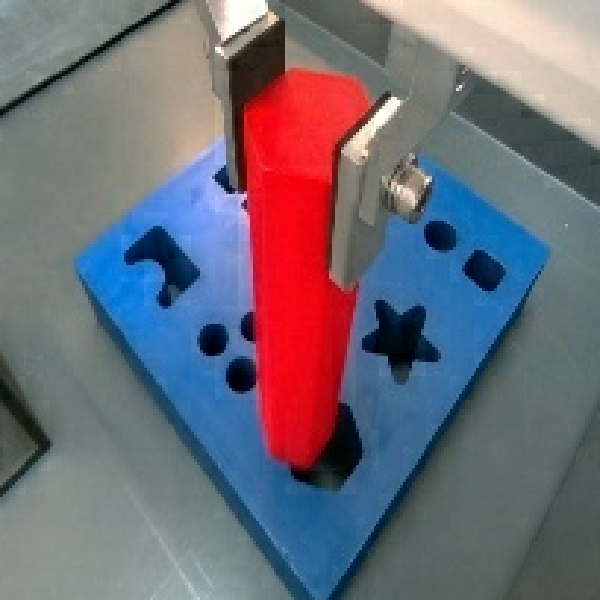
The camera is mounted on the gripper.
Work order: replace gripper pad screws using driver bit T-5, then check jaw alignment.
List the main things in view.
Red hexagonal peg, metal gripper jaws, blue board with holes, grey surface

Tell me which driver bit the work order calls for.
The work order calls for driver bit T-5.

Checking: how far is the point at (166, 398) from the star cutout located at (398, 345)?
15.2cm

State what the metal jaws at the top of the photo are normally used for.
Gripping and holding objects

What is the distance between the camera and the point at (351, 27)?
49.7cm

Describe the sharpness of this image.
The image is low-resolution and slightly soft, but the main shapes are still clear.

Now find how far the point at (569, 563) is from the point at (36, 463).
31.6cm

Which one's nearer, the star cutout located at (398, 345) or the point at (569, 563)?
the point at (569, 563)

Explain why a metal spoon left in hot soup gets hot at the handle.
Metal conducts heat well, so heat travels from the soup along the spoon to the handle.

